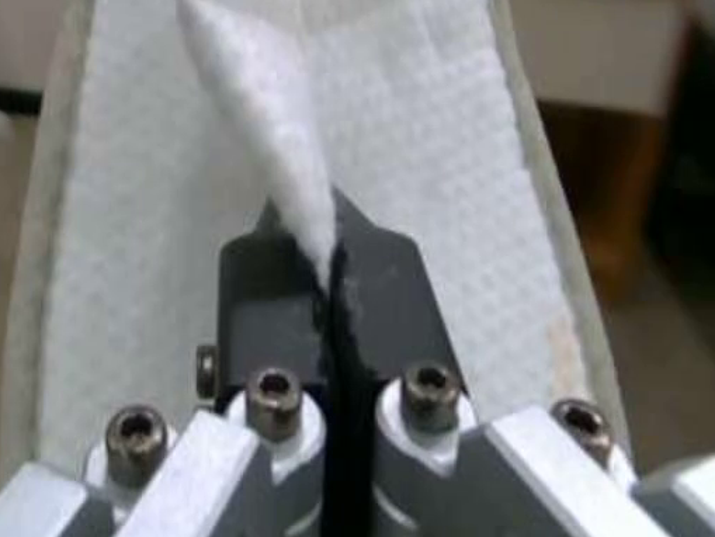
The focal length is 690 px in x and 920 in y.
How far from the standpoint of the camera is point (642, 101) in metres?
1.15

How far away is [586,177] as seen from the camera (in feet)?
4.52

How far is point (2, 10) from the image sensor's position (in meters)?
1.47

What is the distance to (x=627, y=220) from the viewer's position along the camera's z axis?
1243mm

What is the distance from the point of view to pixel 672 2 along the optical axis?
3.574 ft

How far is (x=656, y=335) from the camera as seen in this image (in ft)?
4.12

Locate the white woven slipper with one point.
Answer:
(301, 40)
